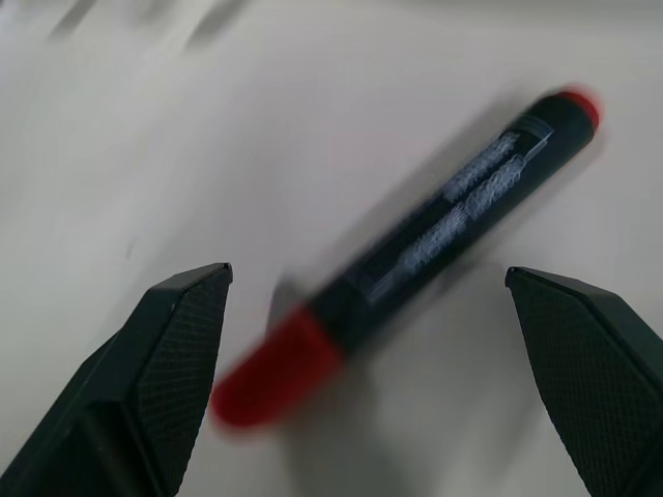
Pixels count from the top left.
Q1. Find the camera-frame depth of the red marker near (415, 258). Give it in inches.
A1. 3.8 inches

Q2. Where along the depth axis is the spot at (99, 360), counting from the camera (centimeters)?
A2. 6.1 centimeters

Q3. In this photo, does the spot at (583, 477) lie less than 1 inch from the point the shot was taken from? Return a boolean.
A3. false

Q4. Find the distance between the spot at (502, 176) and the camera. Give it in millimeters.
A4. 100 millimeters

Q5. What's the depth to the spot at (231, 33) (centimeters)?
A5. 17.0 centimeters

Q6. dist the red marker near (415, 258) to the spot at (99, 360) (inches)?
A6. 2.6 inches

